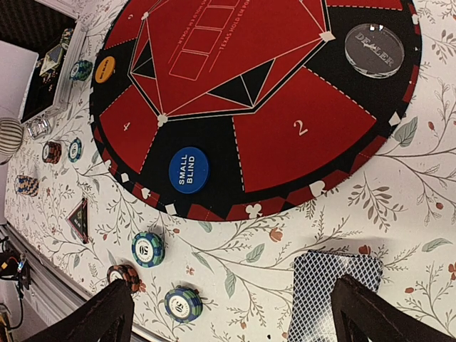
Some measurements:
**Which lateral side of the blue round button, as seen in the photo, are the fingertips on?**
Right

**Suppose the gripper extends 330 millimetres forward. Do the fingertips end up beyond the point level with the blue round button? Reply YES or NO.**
YES

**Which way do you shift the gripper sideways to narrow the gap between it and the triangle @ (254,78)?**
Right

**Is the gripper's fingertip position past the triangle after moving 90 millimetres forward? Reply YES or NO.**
NO

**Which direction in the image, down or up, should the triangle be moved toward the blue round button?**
Down

